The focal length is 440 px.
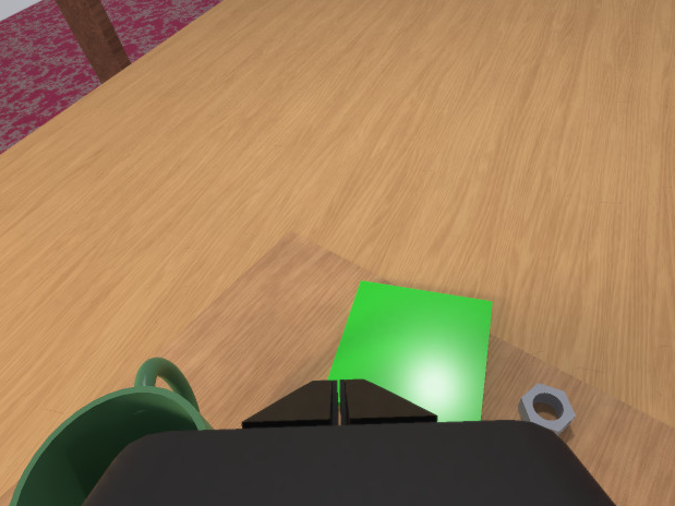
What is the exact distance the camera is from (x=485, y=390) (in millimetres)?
284

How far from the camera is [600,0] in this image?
63.7 centimetres

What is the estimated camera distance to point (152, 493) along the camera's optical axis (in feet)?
0.24

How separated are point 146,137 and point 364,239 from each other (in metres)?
0.34

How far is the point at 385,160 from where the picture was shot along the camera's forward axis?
1.500 feet

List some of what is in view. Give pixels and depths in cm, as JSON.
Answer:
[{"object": "tile", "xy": [418, 348], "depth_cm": 30.3}, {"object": "nut", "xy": [553, 401], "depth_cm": 26.7}, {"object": "mug", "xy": [103, 438], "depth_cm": 20.6}]

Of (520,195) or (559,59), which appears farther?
(559,59)

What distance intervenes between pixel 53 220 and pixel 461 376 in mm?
436

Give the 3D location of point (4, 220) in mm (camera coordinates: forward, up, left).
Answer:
(478, 35, 361)

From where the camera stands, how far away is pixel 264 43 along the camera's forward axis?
0.70m

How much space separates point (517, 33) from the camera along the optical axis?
605 millimetres

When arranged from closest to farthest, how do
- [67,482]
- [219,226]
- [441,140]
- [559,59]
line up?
[67,482] → [219,226] → [441,140] → [559,59]

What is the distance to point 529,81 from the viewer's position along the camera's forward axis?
1.709 feet

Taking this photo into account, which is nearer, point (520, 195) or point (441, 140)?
point (520, 195)

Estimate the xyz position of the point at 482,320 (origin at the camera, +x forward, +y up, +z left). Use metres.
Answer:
(0.310, -0.047, -0.102)

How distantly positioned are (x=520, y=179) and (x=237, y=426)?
1.058ft

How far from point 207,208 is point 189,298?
112 mm

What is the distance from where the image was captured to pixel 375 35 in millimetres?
662
